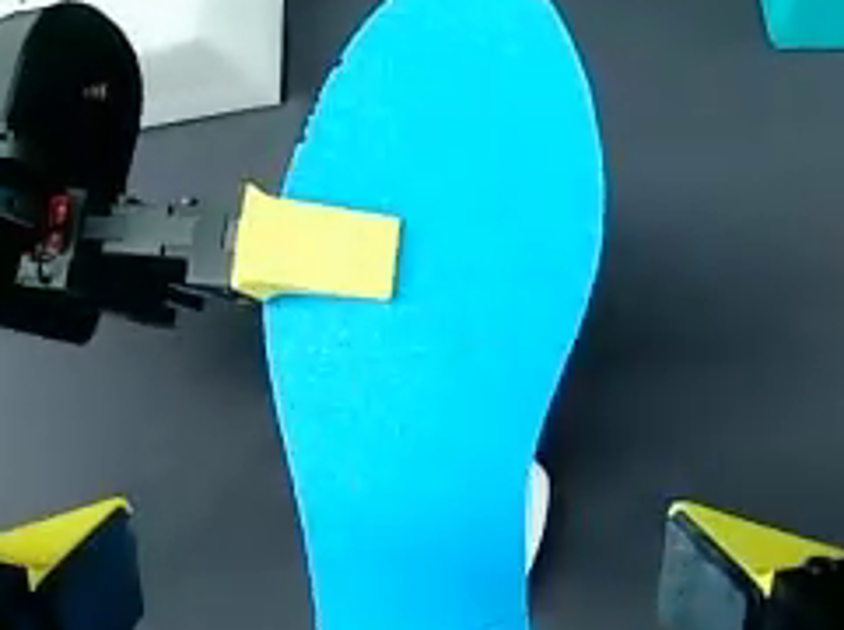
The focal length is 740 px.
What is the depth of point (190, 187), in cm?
60.7
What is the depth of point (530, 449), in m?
0.176
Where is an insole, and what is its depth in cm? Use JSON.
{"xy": [457, 124], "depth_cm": 19.7}
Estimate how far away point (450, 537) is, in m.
0.177
